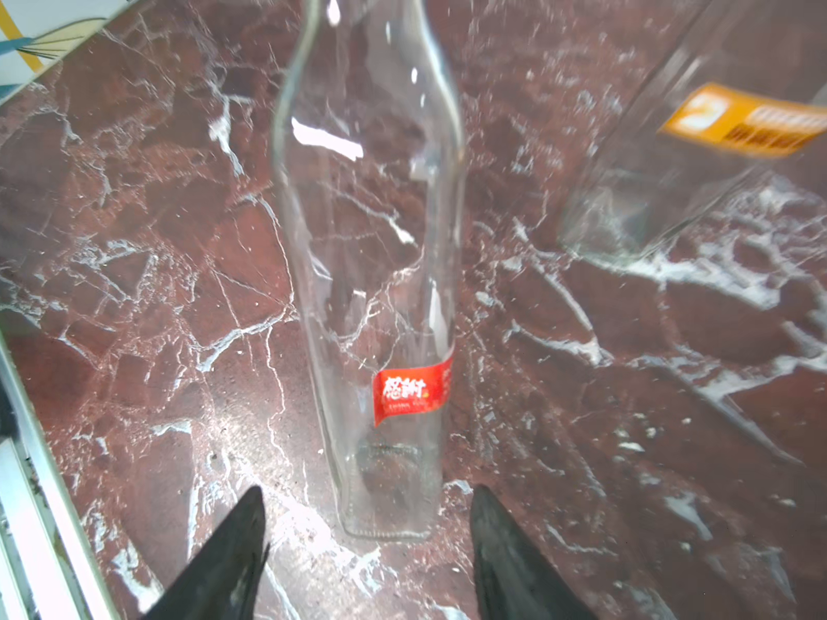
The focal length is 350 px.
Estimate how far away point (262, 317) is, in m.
0.268
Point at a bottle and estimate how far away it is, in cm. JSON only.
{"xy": [675, 138], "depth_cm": 14.5}
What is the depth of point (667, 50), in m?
0.281
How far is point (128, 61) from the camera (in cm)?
37.3
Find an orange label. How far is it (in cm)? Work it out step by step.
Position in the image: (731, 119)
Edge pixels: (752, 155), (761, 97)
Span in pixels = sqrt((761 - 752)**2 + (155 - 97)**2) = 59 px
Real span ~ 2.3 cm
Distance = focal length * real span / span in pixels = 350 * 2.3 / 59 = 13.6 cm
